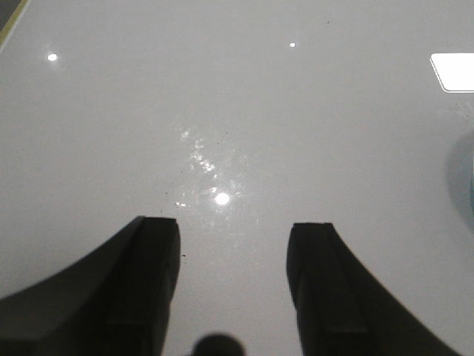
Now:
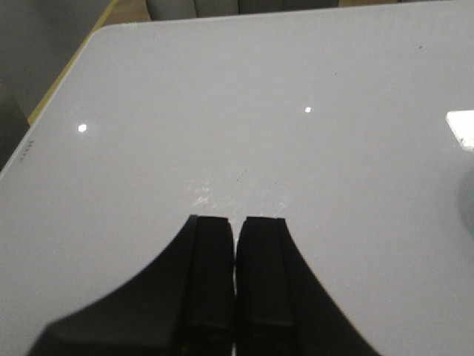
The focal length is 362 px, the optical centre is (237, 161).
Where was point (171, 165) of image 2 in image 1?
[146, 124]
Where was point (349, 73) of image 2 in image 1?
[344, 20]
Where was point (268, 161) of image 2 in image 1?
[252, 122]
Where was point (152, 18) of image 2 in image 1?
out of view
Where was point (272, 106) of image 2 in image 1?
[258, 57]
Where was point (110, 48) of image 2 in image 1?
out of view
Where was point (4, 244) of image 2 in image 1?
out of view
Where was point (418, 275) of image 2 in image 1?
[402, 251]
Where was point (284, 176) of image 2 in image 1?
[268, 139]
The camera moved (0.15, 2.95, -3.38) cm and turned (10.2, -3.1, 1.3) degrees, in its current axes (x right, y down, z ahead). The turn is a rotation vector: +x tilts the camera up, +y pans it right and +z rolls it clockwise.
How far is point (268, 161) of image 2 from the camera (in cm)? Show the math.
Same point in image 1: (252, 122)
Lens distortion: small
Without the rotation = (252, 122) rotated by (-10.2, 3.1, -1.3) degrees = (271, 186)
Shift in y = 186 - 161 = 25 px
Pixels from centre = 186 - 161 = 25 px
Depth = (focal length * move down - pixels from centre * move ahead) / shift = (362 * 2.95 - 25 * (-3.38)) / 25 = (1067.9 - (-84.5)) / 25 = 1152.4 / 25 = 46.1 cm
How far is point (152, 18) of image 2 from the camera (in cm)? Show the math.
Same point in image 1: out of view, so can't triangulate
Estimated depth: about 93.1 cm
